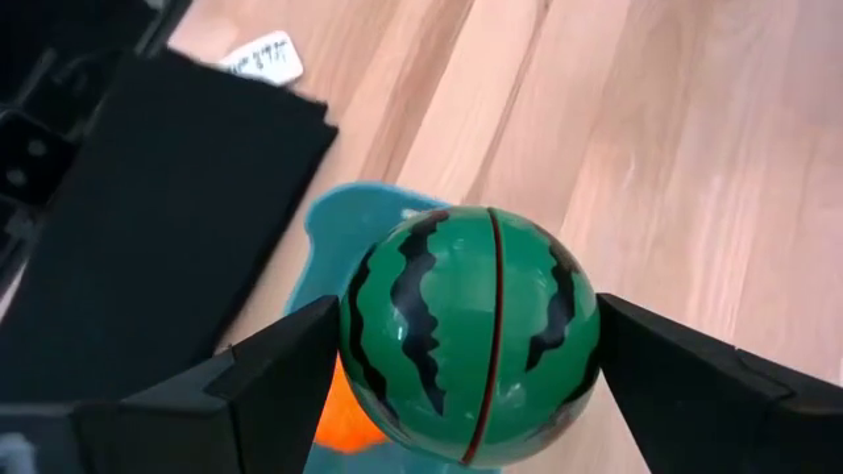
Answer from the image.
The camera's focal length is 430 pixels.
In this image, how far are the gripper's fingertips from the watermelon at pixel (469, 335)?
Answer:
1.2 inches
